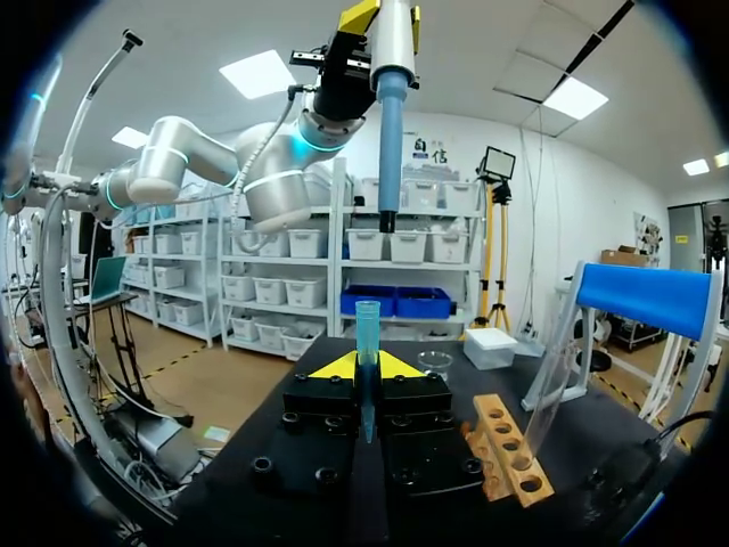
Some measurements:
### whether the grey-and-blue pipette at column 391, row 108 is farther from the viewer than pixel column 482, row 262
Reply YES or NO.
NO

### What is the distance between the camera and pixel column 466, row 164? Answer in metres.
Approximately 2.238 m

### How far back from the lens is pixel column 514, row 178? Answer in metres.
Approximately 2.186 m

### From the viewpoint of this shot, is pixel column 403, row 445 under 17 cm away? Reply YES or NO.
YES

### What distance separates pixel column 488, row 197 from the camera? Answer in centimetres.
Approximately 160.7 cm

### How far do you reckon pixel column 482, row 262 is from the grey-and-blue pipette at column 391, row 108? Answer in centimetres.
Approximately 181.0 cm

